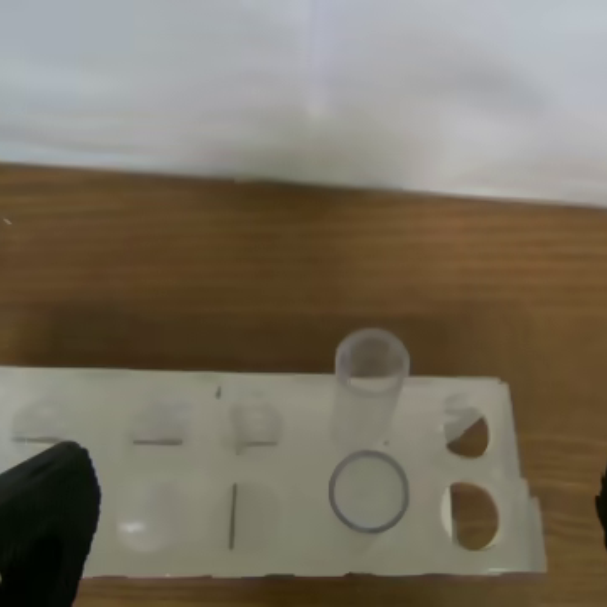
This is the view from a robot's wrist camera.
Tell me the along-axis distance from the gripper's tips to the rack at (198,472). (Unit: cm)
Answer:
3.9 centimeters.
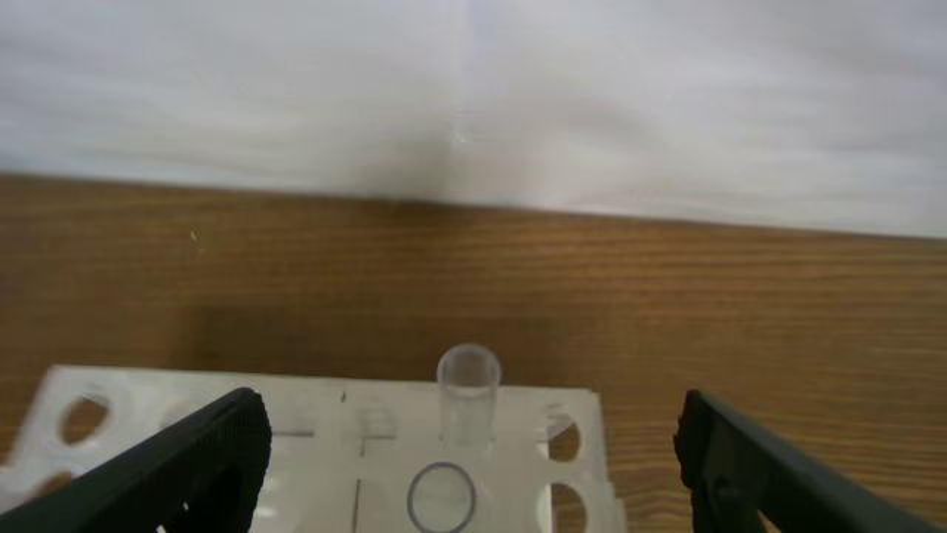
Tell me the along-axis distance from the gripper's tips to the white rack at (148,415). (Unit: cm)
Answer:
3.7 centimeters.
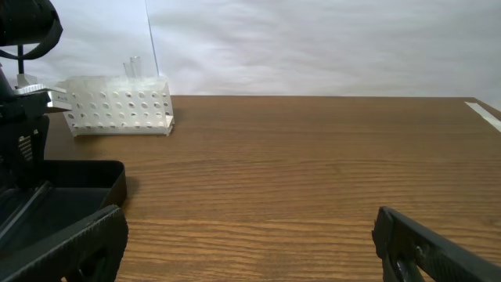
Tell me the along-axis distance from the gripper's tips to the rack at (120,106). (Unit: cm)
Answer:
34.7 centimeters.
